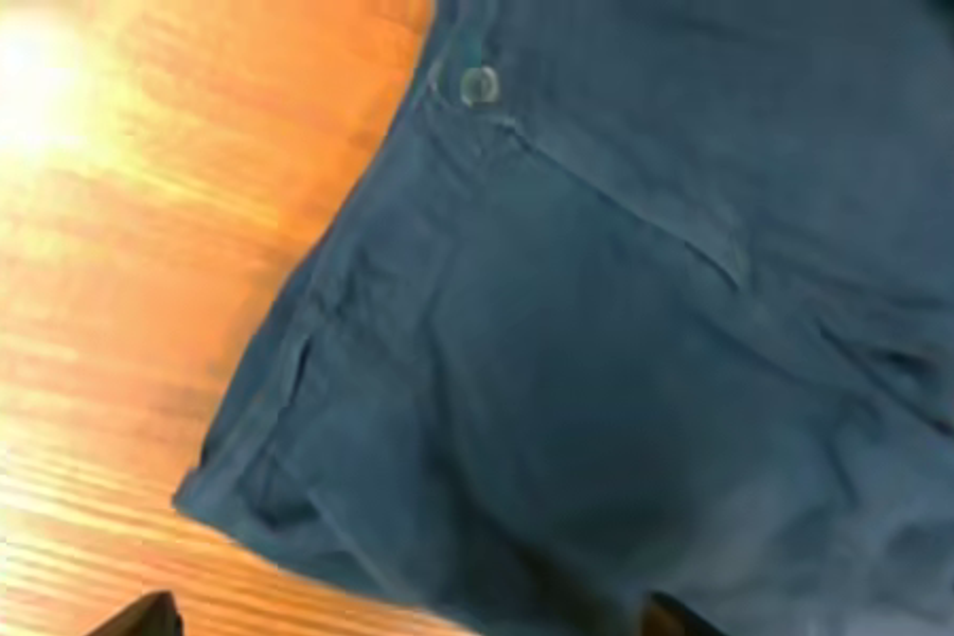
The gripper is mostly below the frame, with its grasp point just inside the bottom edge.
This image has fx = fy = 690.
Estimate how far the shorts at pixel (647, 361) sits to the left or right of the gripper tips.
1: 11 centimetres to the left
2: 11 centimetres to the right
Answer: 2
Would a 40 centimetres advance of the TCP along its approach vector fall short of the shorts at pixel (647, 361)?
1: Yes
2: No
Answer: 2
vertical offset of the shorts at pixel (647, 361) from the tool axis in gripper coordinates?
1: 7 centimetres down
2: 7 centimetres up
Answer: 1
